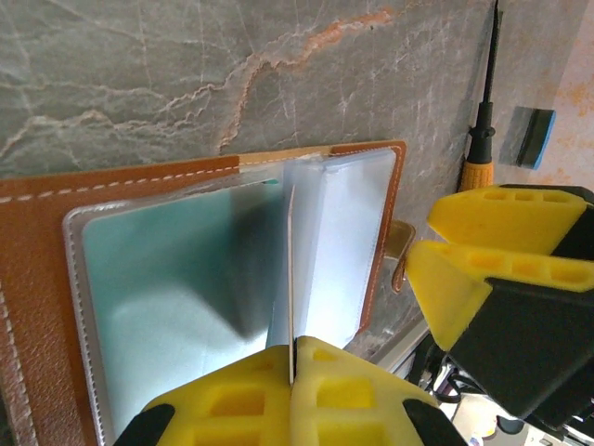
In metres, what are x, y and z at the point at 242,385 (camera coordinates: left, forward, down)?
(0.010, 0.071, 0.031)

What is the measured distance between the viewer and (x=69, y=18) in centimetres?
6.3

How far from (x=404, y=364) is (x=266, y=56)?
30.5cm

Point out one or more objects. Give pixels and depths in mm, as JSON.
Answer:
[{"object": "thin credit card", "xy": [290, 269], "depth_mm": 114}, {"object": "orange handle", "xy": [477, 175], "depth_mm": 262}]

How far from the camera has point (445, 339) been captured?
0.133 metres

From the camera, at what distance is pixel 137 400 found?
0.316 feet

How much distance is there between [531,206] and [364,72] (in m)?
0.097

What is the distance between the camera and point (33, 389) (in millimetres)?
74

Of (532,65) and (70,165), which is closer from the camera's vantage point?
(70,165)

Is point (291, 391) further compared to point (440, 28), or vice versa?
point (440, 28)

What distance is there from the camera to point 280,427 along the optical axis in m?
0.056

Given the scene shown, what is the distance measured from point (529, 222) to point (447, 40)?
9.9 centimetres

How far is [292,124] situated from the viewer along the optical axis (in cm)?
11.6

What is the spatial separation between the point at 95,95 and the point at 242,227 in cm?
5.1

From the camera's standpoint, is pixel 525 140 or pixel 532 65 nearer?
pixel 532 65

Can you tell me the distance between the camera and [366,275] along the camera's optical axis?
17.0cm

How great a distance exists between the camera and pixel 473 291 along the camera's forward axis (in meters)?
0.120

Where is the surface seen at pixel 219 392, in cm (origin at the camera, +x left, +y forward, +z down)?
(1.4, 7.0, 3.2)
